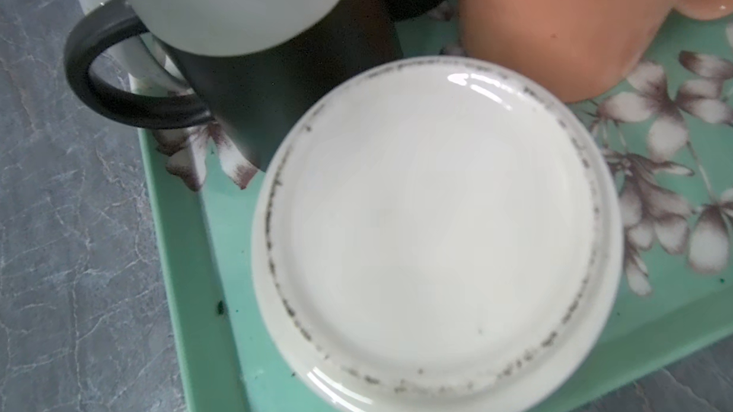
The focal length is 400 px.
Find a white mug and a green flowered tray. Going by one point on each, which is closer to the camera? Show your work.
White mug: pixel (434, 236), depth ≈ 8.3 cm
Green flowered tray: pixel (212, 360), depth ≈ 15.2 cm
Comparison: 8.3 < 15.2
Answer: white mug
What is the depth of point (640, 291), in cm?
15.6
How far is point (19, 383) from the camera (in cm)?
16.5
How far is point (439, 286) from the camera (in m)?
0.079
